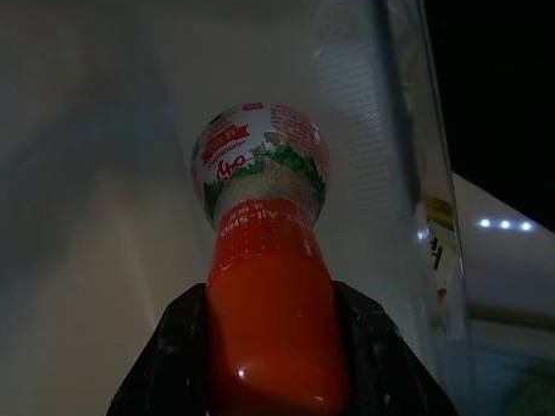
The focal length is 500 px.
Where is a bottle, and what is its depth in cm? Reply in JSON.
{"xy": [276, 361], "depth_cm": 8.0}
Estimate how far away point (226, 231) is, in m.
0.11
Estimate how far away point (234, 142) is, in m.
0.13
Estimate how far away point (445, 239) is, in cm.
33.7
